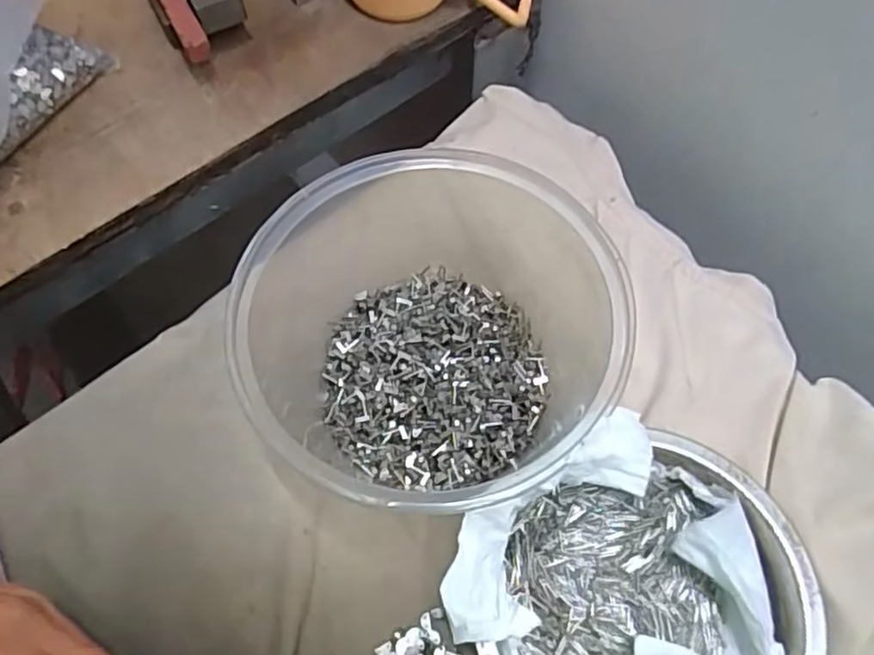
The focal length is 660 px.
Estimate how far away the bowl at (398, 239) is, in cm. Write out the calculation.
Edges: (227, 329), (637, 329)
True span ~ 16.8 cm
Span in the image = 637 - 227 = 410 px
Depth = focal length * true span / span in the image = 660 * 16.8 / 410 = 27.0 cm
